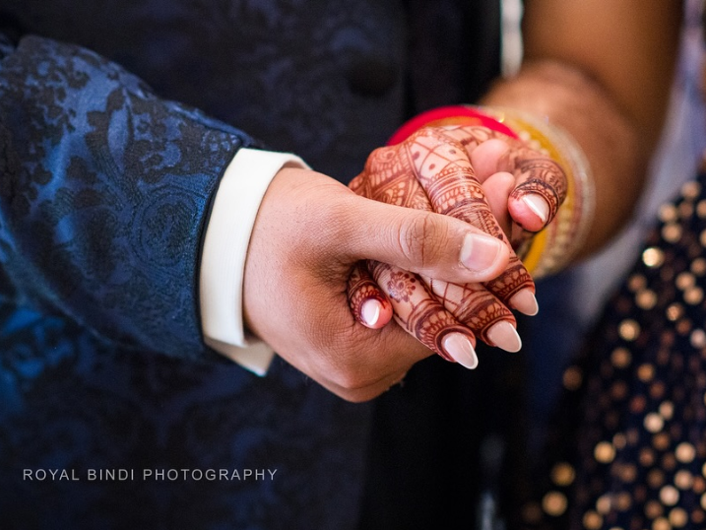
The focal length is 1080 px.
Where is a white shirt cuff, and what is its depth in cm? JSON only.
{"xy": [234, 254], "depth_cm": 42.7}
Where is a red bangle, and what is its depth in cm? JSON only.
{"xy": [450, 121], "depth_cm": 49.7}
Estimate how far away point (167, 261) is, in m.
0.434
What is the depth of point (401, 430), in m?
0.612
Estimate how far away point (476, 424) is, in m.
0.670
